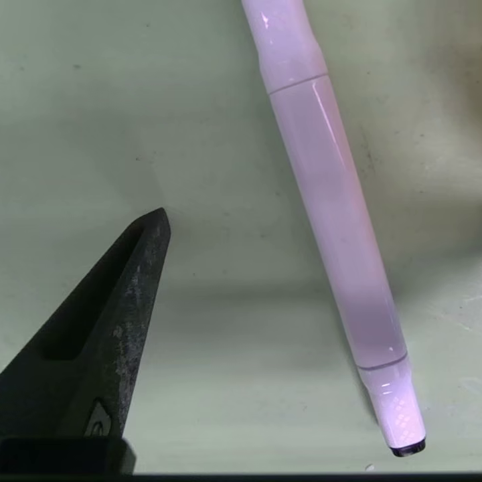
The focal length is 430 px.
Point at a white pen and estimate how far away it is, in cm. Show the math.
Location: (337, 221)
Edge pixels: (313, 231), (368, 214)
Apparent size = √((368 - 313)² + (231 - 214)²) = 58 px
Actual size ≈ 1.5 cm
Distance from the camera = focal length × actual size / apparent size = 430 × 1.5 / 58 = 11.1 cm
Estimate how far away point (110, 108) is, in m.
0.115
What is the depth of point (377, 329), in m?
0.122
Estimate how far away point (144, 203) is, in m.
0.124
